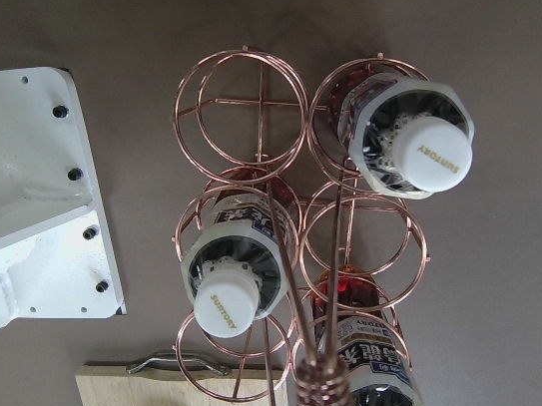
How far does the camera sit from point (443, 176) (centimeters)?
~21.5 cm
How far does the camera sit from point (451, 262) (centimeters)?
~43.5 cm
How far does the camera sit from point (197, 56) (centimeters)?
~40.9 cm
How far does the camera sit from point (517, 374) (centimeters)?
~46.4 cm
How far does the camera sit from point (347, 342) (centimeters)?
~31.4 cm
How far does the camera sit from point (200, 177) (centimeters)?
~44.8 cm
